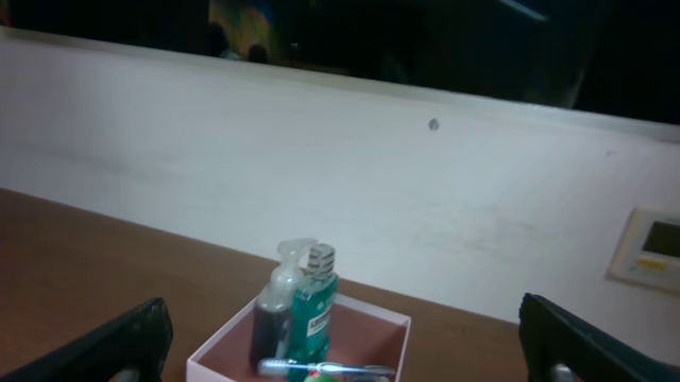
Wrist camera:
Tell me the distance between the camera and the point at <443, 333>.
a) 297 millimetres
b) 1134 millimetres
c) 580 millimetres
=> c)
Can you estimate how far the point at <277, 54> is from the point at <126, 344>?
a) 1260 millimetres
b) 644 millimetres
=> b)
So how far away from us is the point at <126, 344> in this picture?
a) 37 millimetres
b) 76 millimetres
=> b)
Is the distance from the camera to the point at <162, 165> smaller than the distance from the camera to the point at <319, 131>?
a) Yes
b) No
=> b)
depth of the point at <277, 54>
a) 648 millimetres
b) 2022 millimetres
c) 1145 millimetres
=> a)
